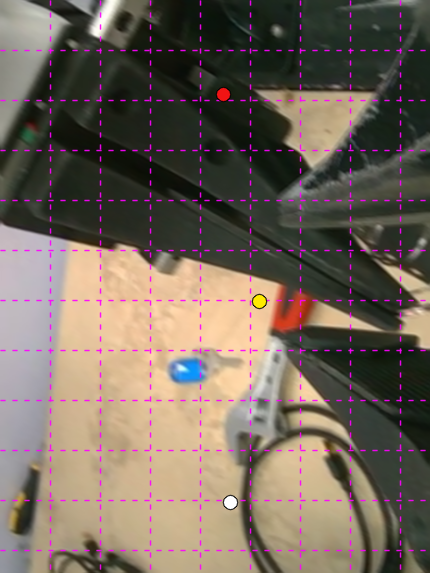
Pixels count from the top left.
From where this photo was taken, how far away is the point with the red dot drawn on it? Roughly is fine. 21 centimeters.
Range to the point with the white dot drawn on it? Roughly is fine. 59 centimeters.
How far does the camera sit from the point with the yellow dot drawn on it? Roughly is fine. 56 centimeters.
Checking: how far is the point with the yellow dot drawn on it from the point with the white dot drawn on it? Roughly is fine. 19 centimeters.
